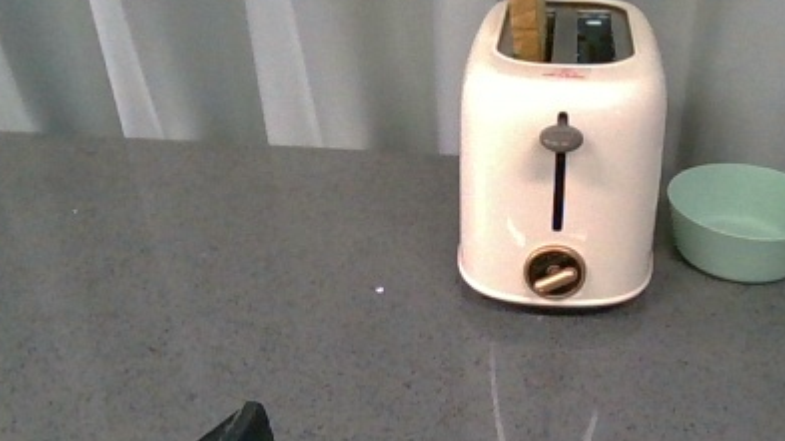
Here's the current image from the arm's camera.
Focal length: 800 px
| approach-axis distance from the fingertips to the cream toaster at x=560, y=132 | 35.1 centimetres |
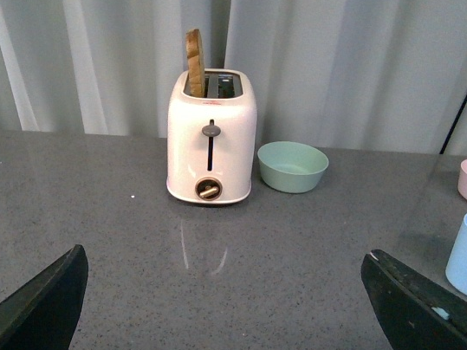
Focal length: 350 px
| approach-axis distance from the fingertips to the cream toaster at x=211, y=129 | 34.5 centimetres |
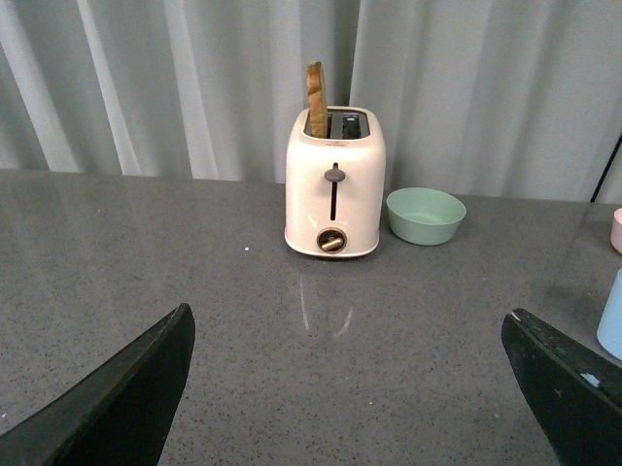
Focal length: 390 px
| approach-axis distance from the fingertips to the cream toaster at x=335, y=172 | 35.2 centimetres |
